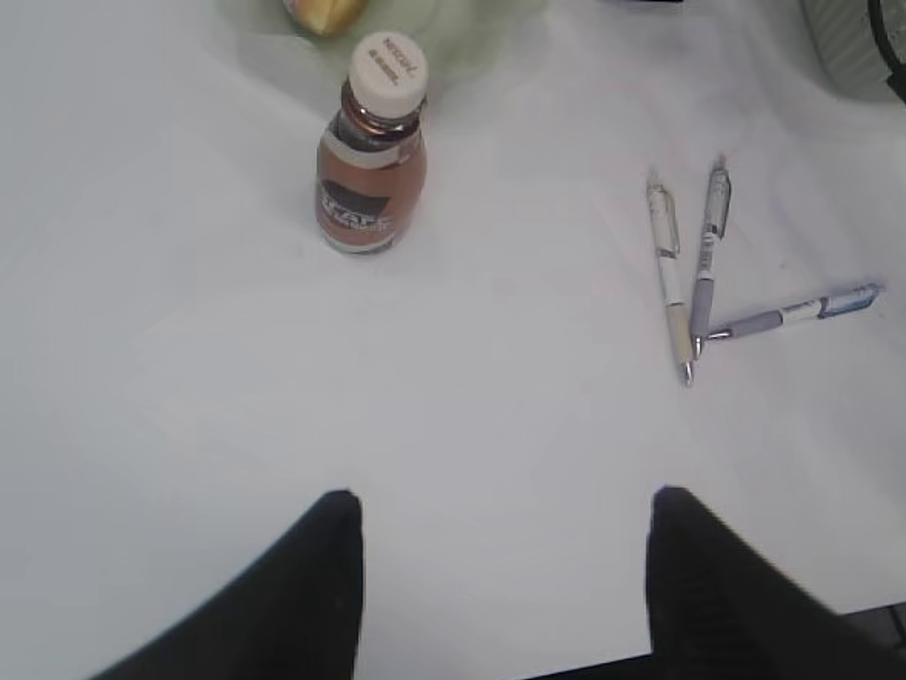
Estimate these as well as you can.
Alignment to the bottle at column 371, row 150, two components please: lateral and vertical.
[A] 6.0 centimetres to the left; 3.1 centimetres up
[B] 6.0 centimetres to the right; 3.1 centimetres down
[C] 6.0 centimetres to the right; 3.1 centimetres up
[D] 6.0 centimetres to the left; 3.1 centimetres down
A

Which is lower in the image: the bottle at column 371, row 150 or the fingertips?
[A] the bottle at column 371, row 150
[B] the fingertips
B

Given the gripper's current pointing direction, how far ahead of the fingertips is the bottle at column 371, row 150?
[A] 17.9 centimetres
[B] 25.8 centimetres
B

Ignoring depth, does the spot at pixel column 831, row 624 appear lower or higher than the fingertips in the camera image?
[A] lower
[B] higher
A

